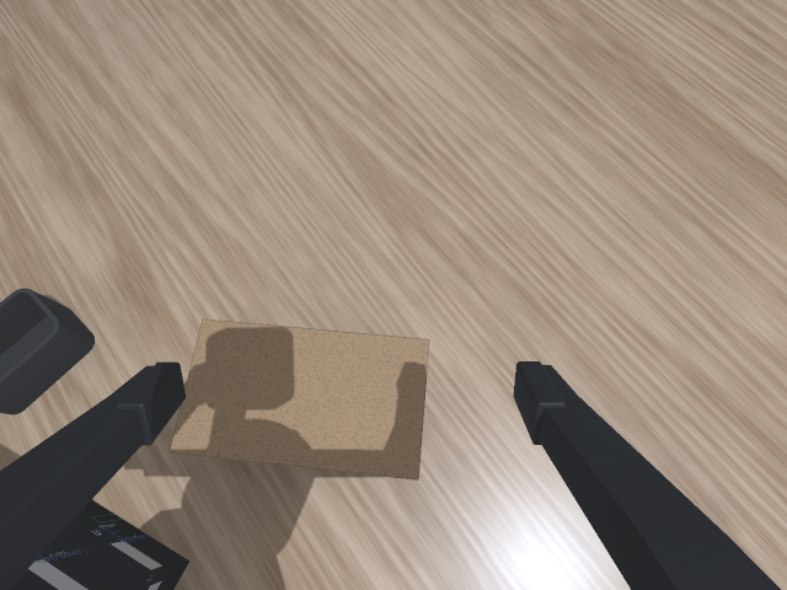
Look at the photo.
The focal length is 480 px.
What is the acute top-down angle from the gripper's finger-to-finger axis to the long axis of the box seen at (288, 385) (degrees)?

Approximately 6°.

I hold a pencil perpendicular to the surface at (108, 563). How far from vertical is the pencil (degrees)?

Approximately 90°.

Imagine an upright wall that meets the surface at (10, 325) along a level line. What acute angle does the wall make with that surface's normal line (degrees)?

Approximately 90°.

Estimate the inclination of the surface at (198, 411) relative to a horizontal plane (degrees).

Approximately 0°.

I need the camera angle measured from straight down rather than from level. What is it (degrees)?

Approximately 20°.

